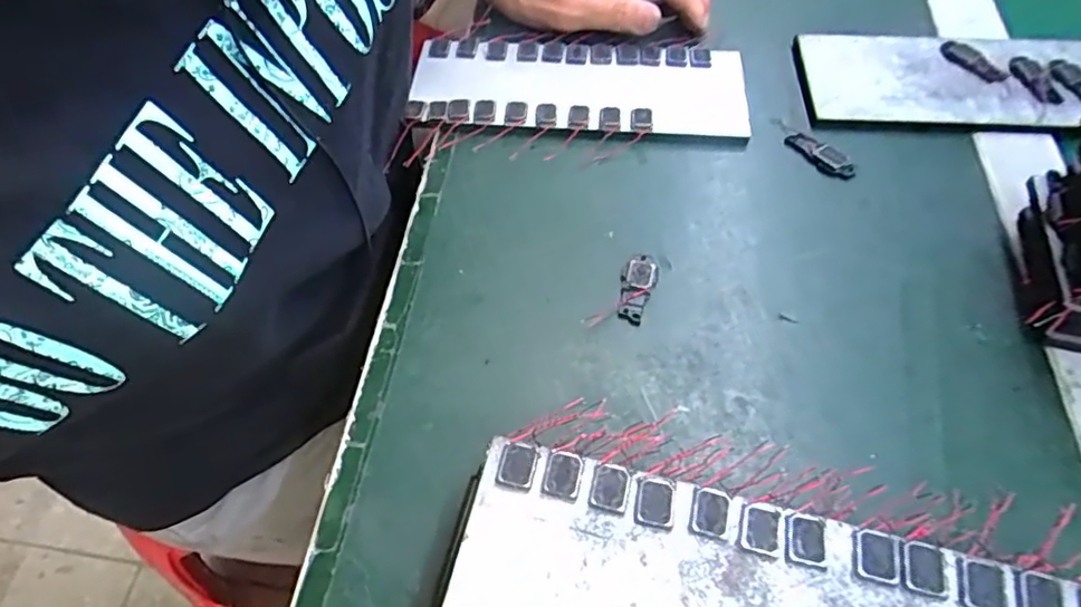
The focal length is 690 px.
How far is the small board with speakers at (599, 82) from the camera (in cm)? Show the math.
Opposite edges: (414, 73), (745, 90)
Real size: about 20.3 cm
Size in pixels = sqrt((745 - 414)^2 + (90 - 73)^2) = 331 px
Depth = focal length * real size / size in pixels = 690 * 20.3 / 331 = 42.3 cm
